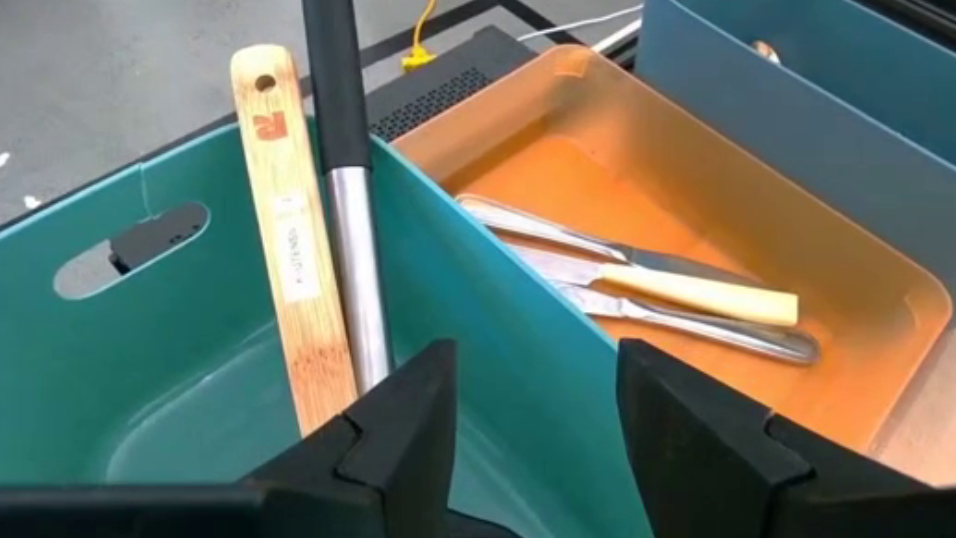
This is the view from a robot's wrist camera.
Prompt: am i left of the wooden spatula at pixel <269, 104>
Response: no

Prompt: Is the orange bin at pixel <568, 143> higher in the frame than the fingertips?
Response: Yes.

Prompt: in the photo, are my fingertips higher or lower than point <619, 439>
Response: The fingertips are higher in the photo.

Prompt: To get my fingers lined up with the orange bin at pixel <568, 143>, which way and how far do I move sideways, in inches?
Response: Seen from the wrist camera, the orange bin at pixel <568, 143> is offset from the fingertips by 1.8 inches to the right.

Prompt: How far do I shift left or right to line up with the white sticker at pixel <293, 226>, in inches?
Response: Relative to the jaws, the side-to-side position of the white sticker at pixel <293, 226> is 3.1 inches to the left.

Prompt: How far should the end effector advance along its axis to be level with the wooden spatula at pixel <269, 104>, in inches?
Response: Looking down the gripper's axis, the fingertips are behind the wooden spatula at pixel <269, 104> by 5.2 inches.

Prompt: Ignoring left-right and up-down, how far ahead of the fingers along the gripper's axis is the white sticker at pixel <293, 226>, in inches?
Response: Moving straight along its axis, the tool tip reaches the level of the white sticker at pixel <293, 226> after 4.1 inches.

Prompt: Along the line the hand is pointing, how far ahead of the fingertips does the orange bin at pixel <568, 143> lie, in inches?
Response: To be level with the orange bin at pixel <568, 143>, the gripper must still advance 12.6 inches.

